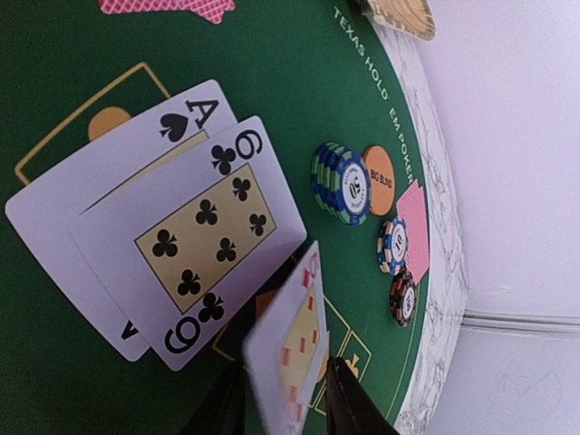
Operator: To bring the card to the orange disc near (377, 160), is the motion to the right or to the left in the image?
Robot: Right
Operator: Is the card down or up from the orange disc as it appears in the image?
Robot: Down
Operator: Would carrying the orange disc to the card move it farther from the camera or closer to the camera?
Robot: Closer
